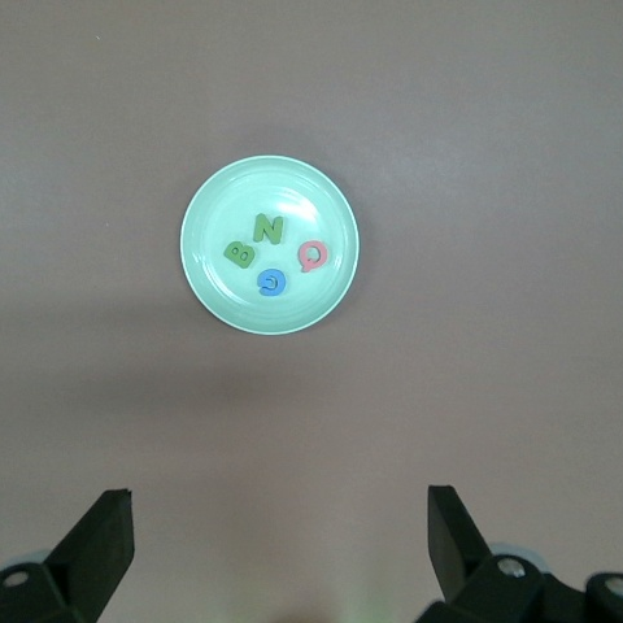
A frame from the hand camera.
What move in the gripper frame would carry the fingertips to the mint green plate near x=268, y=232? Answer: left by 0.037 meters; up by 0.103 meters; forward by 0.428 meters
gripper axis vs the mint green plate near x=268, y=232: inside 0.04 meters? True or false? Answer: false
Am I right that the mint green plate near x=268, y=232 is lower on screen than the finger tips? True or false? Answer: false
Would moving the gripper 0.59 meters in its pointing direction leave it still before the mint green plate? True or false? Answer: false
